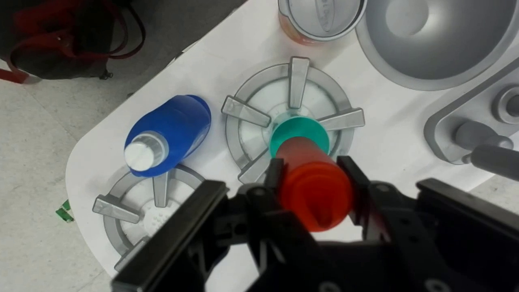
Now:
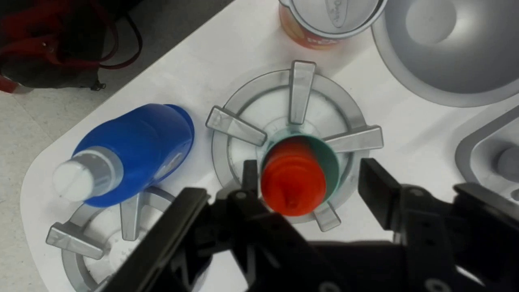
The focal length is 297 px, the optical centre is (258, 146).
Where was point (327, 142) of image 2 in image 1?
[320, 122]
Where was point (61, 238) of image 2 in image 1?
[105, 207]
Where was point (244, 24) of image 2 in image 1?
[250, 26]
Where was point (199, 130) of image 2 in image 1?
[214, 115]
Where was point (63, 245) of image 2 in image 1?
[106, 213]
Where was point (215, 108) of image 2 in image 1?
[228, 97]
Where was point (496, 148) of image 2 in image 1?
[454, 123]
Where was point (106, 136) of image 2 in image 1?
[153, 122]
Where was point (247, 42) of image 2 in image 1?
[252, 41]
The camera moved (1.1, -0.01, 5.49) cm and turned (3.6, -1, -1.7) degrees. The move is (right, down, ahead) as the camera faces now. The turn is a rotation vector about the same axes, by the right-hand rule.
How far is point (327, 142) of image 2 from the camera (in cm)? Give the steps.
Match in image 1: (320, 122)
Lens distortion: small
Corrected for the turn = (320, 122) rotated by (-3.6, 1, 1.7) degrees = (326, 143)
Shift in x = 326 - 327 = -1 px, too small to triangulate
Estimated depth ≈ 23.1 cm
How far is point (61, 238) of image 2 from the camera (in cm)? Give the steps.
Match in image 1: (105, 207)
Lens distortion: small
Corrected for the turn = (105, 207) rotated by (-3.6, 1, 1.7) degrees = (107, 222)
Shift in x = 107 - 61 = 46 px
Pixels from centre = 107 - 258 = -151 px
Depth = (focal length × move right - pixels from centre × move ahead) / shift = (297 × 1.1 - (-151) × 5.49) / 46 = (326.7 - (-828.99)) / 46 = 1155.69 / 46 = 25.1 cm
